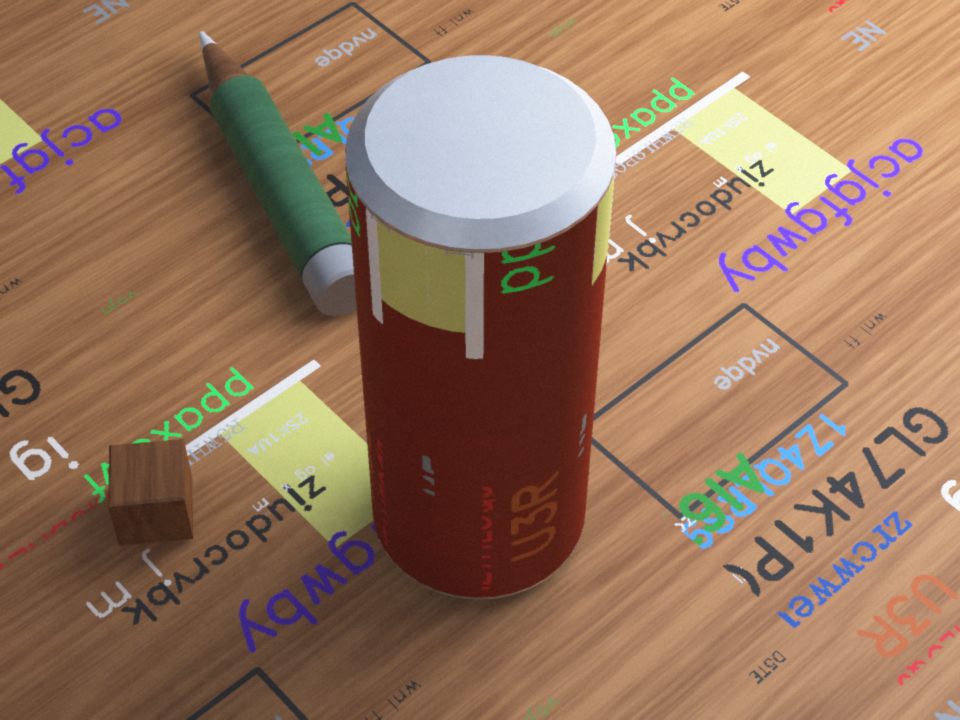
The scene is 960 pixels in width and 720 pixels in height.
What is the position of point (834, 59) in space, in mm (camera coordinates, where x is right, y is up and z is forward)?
(110, 93, 564)

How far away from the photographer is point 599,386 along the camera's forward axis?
0.485 metres

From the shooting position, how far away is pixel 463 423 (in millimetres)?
384

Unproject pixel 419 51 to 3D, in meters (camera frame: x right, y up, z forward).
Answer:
(-0.019, 0.096, 0.566)

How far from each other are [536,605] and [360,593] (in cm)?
4.3

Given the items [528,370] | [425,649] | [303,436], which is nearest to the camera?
[528,370]

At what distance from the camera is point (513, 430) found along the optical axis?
1.269 feet

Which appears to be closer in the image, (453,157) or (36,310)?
(453,157)

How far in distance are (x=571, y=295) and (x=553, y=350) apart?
0.049 feet

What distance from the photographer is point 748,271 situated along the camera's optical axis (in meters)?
0.510

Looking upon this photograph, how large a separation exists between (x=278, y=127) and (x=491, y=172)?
0.187 m

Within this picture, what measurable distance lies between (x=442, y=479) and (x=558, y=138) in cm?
8.8

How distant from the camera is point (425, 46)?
1.863ft

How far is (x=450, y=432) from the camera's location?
1.270 feet

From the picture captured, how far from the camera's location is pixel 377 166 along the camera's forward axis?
348 mm

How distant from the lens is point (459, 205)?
1.122ft

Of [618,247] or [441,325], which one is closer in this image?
[441,325]
